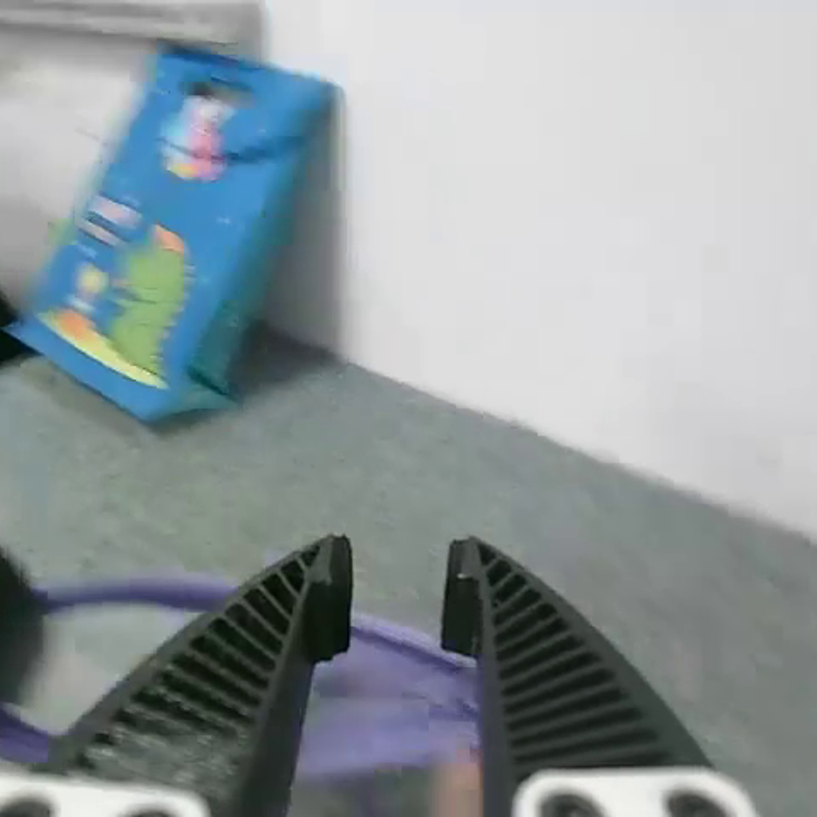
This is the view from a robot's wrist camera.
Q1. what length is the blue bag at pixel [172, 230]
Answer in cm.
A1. 26.0

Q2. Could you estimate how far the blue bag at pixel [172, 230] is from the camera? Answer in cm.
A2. 55.2

